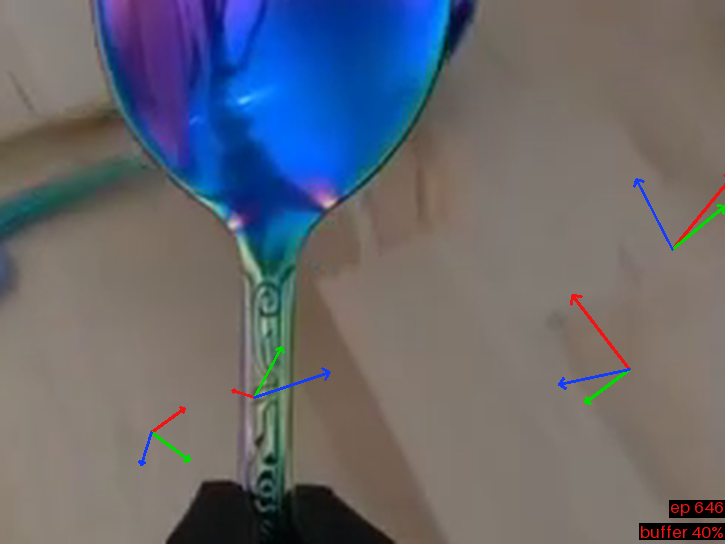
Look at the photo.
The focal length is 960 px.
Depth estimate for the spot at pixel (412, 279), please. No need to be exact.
25 cm

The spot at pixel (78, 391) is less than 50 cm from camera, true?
Yes

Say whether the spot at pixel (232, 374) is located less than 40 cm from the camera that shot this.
Yes

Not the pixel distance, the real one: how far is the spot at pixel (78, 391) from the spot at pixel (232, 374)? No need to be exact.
4 cm

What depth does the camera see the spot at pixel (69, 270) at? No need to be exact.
26 cm

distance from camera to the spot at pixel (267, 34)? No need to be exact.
11 cm

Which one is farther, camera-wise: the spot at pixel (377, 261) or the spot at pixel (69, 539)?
The spot at pixel (377, 261)

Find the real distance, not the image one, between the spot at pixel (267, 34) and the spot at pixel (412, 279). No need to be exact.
15 cm

